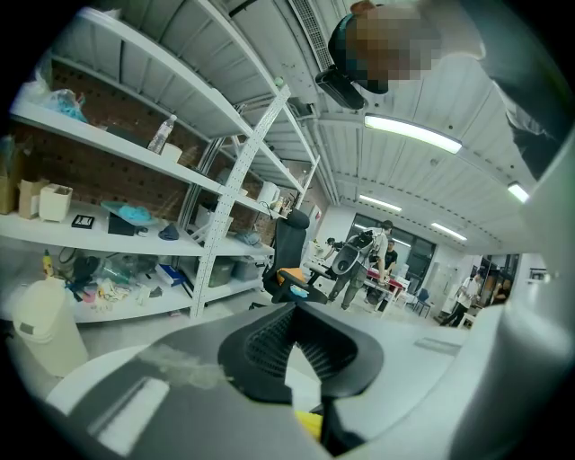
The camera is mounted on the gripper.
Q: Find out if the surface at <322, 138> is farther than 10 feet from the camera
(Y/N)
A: N
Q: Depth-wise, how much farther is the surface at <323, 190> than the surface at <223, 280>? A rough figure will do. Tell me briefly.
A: It's 10 feet farther away.
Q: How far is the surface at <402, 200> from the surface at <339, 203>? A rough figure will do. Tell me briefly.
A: Roughly 7 feet in a straight line.
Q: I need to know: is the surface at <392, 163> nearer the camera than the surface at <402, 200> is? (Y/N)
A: Y
